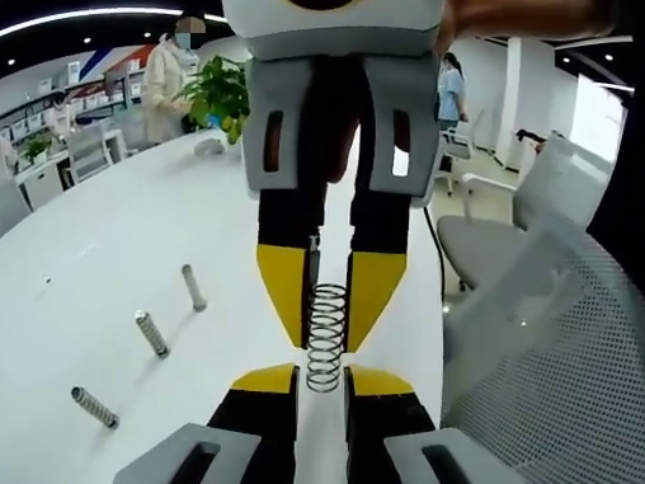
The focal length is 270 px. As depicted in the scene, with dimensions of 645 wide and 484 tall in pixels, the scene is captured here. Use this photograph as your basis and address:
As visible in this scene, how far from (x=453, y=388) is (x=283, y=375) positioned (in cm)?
22.6

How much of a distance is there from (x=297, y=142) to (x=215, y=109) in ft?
2.251

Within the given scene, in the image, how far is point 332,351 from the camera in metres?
0.112

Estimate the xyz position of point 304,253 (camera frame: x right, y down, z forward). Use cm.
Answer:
(-0.7, 0.4, 10.3)

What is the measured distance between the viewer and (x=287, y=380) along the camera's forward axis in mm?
89

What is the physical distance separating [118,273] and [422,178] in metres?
0.417

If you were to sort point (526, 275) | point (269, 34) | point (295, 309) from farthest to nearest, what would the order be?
point (526, 275), point (295, 309), point (269, 34)

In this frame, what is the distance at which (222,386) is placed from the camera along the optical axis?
0.664 feet

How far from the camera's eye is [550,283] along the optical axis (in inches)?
6.89

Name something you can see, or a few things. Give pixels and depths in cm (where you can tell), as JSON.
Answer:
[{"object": "small coil spring", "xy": [326, 336], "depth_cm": 11.4}, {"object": "thin metal pin", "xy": [314, 254]}]

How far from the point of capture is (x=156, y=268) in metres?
0.333

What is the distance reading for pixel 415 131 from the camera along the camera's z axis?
0.303 ft

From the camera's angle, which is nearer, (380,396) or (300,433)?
(380,396)

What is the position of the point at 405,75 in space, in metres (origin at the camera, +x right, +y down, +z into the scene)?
(0.033, -0.066, 0.089)

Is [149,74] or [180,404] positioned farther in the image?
[149,74]

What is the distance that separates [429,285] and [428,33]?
0.301m

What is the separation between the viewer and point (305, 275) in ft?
0.345

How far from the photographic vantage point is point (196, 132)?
130.1 centimetres
